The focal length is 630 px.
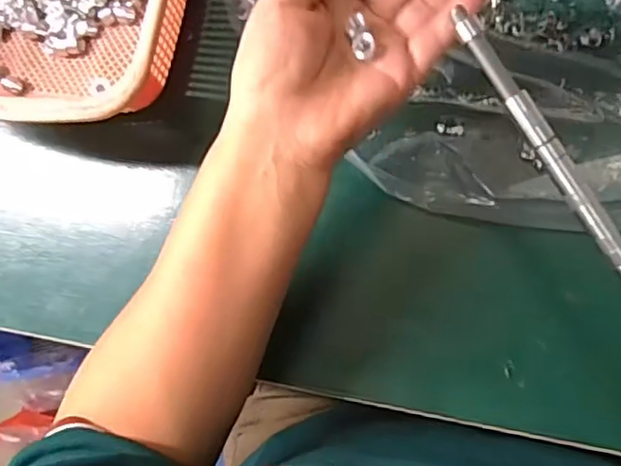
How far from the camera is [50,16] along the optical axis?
0.45 metres

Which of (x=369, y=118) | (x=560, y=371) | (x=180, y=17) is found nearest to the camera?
(x=369, y=118)

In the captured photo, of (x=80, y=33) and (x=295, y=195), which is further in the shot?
(x=80, y=33)

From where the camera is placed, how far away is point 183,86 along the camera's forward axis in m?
0.43

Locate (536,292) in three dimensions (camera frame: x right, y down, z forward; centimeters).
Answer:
(13.8, 3.6, 38.4)

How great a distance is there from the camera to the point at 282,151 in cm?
30.4

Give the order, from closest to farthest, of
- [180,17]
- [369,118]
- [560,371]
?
1. [369,118]
2. [560,371]
3. [180,17]

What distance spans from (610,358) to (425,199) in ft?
0.46

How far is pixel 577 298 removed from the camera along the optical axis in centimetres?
37.4

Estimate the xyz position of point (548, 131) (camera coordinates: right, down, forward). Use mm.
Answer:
(107, -45, 281)

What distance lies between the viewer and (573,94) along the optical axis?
38.1 centimetres

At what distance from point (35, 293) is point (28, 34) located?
18.7 cm

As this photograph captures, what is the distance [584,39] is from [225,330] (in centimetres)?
27.9

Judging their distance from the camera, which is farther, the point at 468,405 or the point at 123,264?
the point at 123,264

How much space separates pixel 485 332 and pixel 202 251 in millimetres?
186

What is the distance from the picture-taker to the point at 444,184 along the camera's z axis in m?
0.38

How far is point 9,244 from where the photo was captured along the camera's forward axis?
44.9 cm

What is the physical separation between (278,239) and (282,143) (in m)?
0.05

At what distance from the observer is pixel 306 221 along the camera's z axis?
319 mm

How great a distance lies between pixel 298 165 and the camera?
30.4 cm

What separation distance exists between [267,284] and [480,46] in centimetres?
15.5

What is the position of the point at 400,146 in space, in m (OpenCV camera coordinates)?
(0.055, -0.053, 0.387)

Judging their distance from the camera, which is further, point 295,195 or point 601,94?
point 601,94
